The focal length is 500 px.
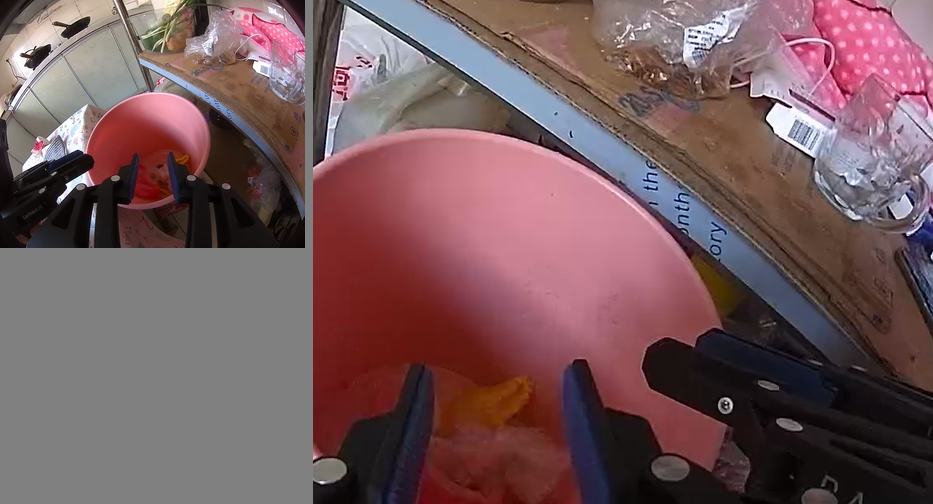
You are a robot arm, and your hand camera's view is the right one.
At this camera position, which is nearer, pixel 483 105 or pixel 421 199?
pixel 421 199

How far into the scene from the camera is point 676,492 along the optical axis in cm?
7.6

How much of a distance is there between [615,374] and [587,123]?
0.543 ft

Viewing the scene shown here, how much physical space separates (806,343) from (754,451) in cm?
23.9

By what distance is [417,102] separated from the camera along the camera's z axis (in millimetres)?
463

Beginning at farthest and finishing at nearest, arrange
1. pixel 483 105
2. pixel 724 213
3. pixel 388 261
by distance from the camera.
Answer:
pixel 483 105, pixel 724 213, pixel 388 261

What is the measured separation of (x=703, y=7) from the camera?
0.31m

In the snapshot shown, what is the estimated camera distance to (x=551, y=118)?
34.0cm

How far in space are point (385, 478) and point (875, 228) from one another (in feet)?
1.36

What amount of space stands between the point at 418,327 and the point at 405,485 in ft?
0.92

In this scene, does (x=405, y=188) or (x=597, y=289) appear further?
(x=597, y=289)

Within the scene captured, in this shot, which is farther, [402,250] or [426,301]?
[426,301]

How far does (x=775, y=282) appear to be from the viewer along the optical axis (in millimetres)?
318

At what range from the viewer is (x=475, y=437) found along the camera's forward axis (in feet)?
1.08

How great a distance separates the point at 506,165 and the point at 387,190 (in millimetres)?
71

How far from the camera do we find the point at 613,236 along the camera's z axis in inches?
11.97

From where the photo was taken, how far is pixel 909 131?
322mm

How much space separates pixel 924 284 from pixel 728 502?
37.7cm

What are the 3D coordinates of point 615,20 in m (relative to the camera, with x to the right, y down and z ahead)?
(0.001, -0.157, 0.319)

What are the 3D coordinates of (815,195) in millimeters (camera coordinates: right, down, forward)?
(150, -42, 364)

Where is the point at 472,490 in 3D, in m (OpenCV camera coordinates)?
(-0.085, 0.147, 0.272)

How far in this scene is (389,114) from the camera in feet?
1.39

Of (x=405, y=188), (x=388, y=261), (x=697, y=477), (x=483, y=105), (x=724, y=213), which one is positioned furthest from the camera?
(x=483, y=105)
